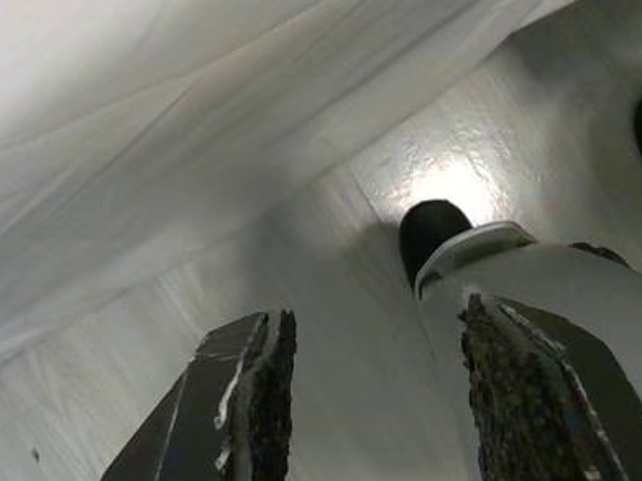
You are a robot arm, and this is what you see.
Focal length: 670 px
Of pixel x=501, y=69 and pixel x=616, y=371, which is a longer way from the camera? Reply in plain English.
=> Farther: pixel x=501, y=69
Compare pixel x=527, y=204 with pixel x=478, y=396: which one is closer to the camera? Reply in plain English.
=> Pixel x=478, y=396 is nearer the lens.
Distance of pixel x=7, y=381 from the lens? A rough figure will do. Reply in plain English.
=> Pixel x=7, y=381 sits about 65 centimeters away.
